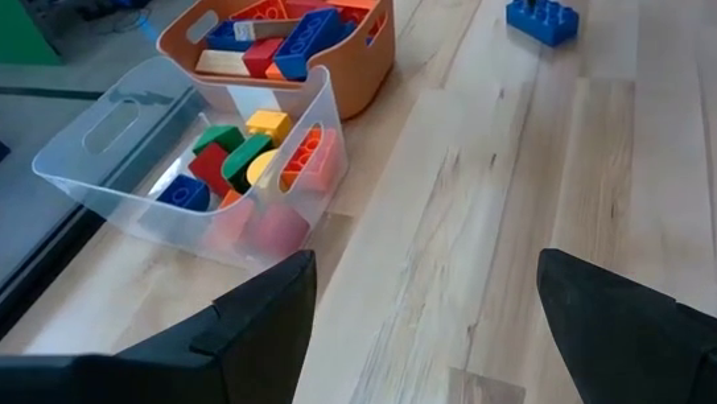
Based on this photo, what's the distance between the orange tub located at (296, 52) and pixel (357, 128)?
3.2in
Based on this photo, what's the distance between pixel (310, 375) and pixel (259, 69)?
10.1in
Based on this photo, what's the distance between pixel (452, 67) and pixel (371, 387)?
11.5in
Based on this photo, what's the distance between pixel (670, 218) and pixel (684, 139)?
2.9in
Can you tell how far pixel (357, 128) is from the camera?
14.9in
